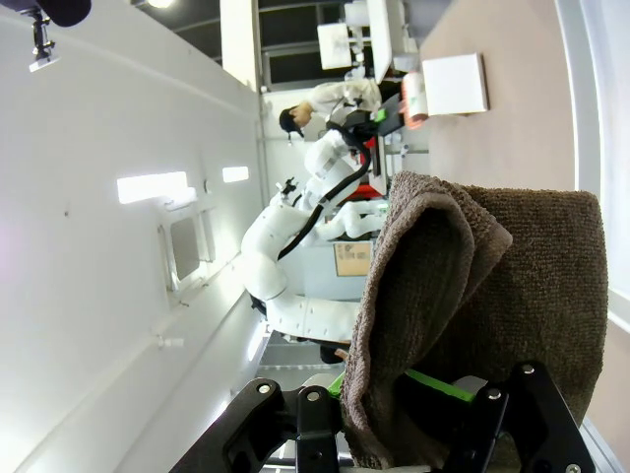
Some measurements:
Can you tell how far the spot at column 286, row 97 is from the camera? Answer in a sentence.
That's 5.71 metres.
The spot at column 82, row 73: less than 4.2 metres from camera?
yep
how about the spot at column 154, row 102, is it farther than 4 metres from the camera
nope
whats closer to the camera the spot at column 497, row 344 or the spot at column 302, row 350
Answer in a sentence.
The nearer one is the spot at column 497, row 344.
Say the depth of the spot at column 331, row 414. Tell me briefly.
Roughly 0.10 metres from the viewpoint.
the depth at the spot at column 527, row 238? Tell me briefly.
0.12 metres.
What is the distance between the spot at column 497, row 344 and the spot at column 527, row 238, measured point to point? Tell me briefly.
About 0.04 metres, straight-line.
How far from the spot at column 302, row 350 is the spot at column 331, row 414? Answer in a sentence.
That's roughly 5.01 metres.
